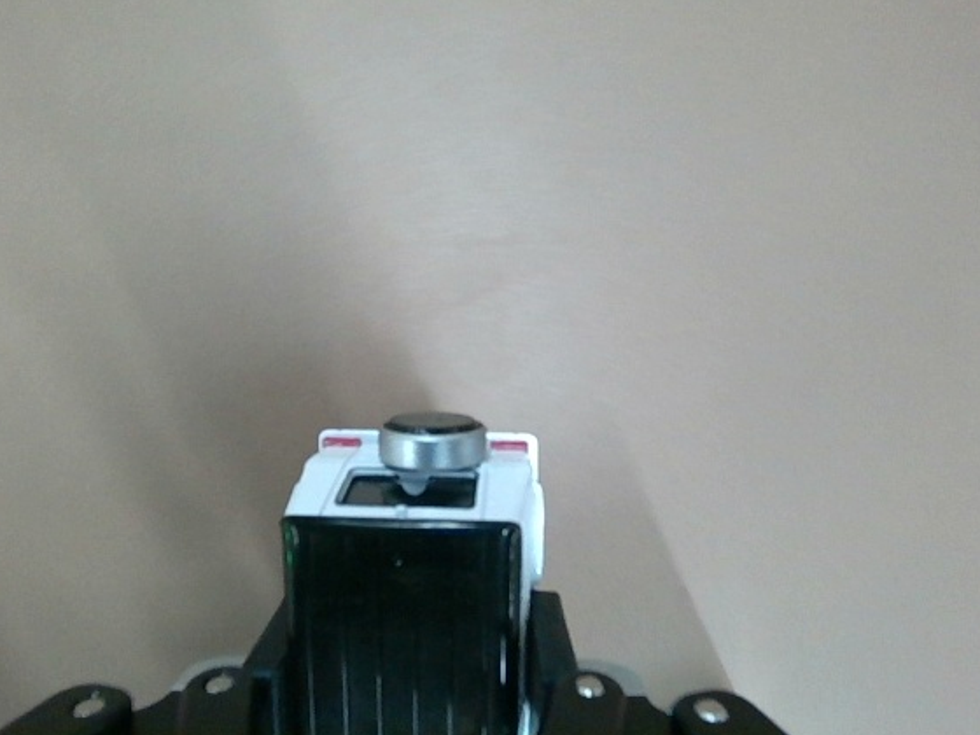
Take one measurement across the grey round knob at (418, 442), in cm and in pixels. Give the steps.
Actual span: about 2.1 cm
Opposite edges: (380, 442), (485, 442)
Apparent span = 485 - 380 = 105 px
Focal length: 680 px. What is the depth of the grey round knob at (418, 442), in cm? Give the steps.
Depth = focal length * actual span / apparent span = 680 * 2.1 / 105 = 13.6 cm
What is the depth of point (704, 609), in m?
0.285
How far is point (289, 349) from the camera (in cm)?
25.5
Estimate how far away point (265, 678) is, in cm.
12.1
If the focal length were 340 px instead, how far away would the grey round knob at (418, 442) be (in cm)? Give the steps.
Depth = focal length * actual span / apparent span = 340 * 2.1 / 105 = 6.8 cm
